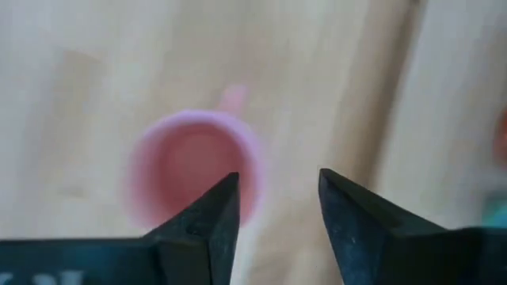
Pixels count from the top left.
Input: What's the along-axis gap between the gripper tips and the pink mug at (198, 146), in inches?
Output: The pink mug at (198, 146): 5.5 in.
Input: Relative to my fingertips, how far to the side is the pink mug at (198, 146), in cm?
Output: Looks like 6.6 cm to the left.
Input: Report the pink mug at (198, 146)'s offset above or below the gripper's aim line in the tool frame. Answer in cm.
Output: Go 3.6 cm down.
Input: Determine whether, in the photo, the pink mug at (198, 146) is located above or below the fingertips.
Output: The pink mug at (198, 146) appears above the fingertips in the photo.
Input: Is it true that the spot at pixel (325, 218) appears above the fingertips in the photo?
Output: No.
